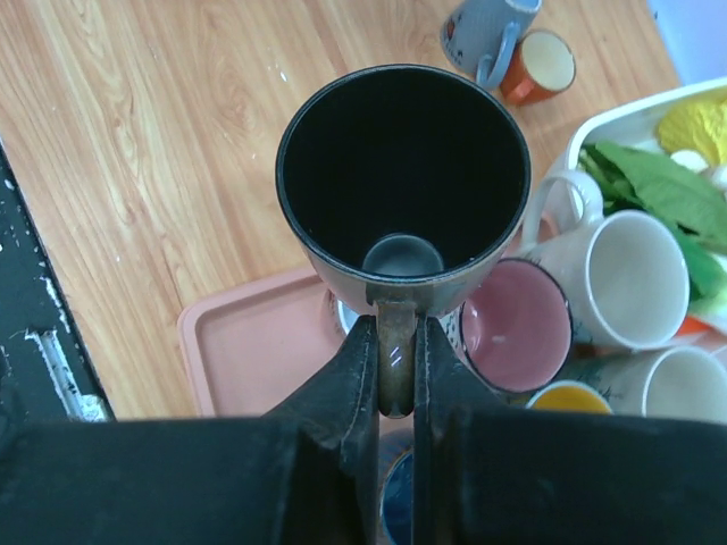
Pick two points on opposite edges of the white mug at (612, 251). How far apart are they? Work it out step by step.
Actual size ≈ 8.5 cm
Opposite edges: (572, 314), (639, 211)
Size in pixels = sqrt((639 - 572)^2 + (314 - 211)^2) = 123 px
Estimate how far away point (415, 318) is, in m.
0.130
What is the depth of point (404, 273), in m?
0.188
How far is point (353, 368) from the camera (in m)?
0.098
